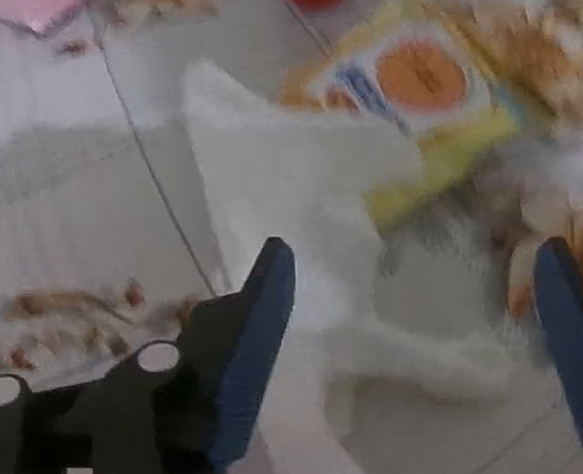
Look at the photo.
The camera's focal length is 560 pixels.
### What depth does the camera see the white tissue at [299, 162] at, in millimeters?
Approx. 184 mm

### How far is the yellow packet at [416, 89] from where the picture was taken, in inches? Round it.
Approx. 8 in

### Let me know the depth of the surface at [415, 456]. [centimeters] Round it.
Approx. 18 cm

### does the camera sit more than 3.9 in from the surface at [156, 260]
Yes

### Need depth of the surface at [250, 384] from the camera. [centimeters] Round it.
Approx. 9 cm

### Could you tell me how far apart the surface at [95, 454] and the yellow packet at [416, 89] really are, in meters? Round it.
Approx. 0.19 m

